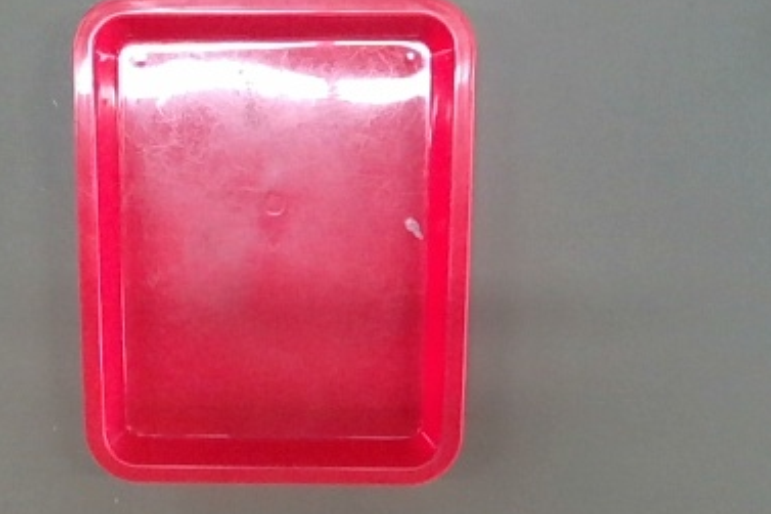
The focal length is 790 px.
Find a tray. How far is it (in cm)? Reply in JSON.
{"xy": [277, 158], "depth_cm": 55.7}
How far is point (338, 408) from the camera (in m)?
0.58
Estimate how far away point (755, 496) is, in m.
0.58
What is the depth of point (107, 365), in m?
0.56
